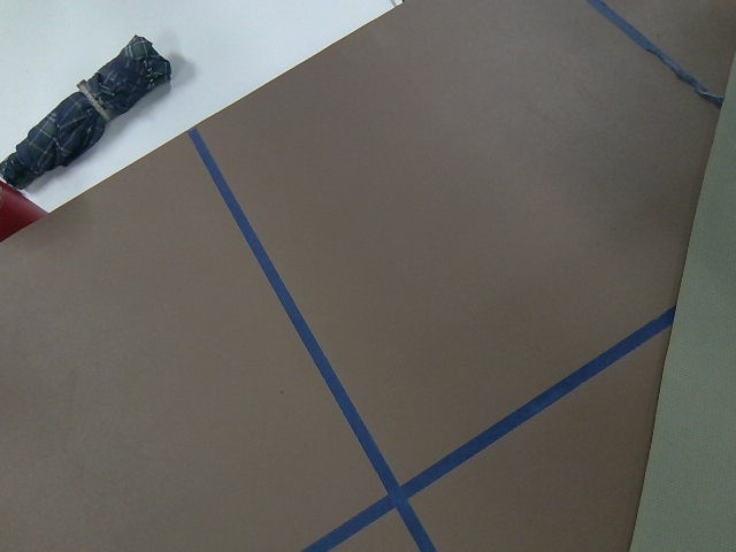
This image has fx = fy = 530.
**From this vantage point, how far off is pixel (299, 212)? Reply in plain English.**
Relative to the camera, pixel (299, 212) sits at a depth of 49 cm.

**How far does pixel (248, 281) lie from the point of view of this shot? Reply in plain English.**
Pixel (248, 281) is at a depth of 47 cm.

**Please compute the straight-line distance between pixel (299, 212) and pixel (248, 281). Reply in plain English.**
The segment joining pixel (299, 212) and pixel (248, 281) has a length of 8 cm.

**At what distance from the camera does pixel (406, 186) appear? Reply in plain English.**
Pixel (406, 186) appears at a camera distance of 48 cm.

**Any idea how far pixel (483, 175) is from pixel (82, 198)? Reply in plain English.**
The Euclidean distance from pixel (483, 175) to pixel (82, 198) measures 39 cm.

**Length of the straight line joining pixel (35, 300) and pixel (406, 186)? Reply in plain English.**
Pixel (35, 300) and pixel (406, 186) sit about 36 cm from each other.

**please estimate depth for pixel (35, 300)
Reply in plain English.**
The camera is separated from pixel (35, 300) by 50 cm.

